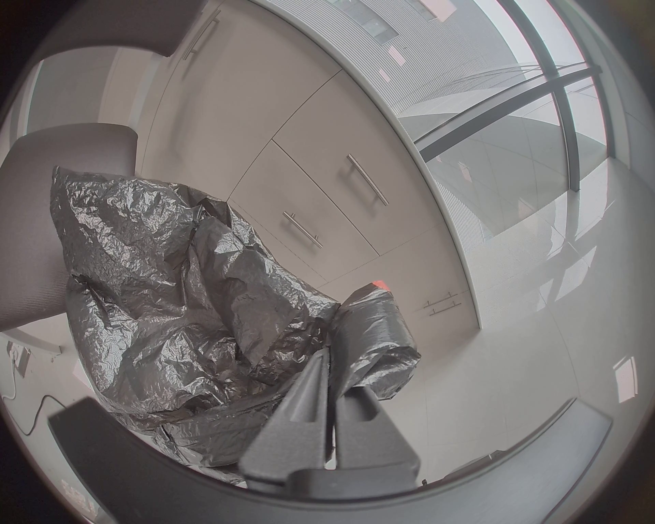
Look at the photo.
- closer: the spot at pixel (x=330, y=221) or the spot at pixel (x=441, y=133): the spot at pixel (x=330, y=221)
- closer: the spot at pixel (x=432, y=341) or the spot at pixel (x=368, y=238): the spot at pixel (x=368, y=238)
- closer: the spot at pixel (x=257, y=165) or the spot at pixel (x=418, y=391): the spot at pixel (x=257, y=165)
- depth at the spot at pixel (x=411, y=316): 760 mm
- estimated 3D distance, the spot at pixel (x=330, y=221) to the spot at pixel (x=441, y=133): 679 mm
- the spot at pixel (x=432, y=341) ↔ the spot at pixel (x=257, y=165) distance: 1212 mm
- straight-line distance the spot at pixel (x=411, y=316) to the spot at pixel (x=418, y=391): 472 mm
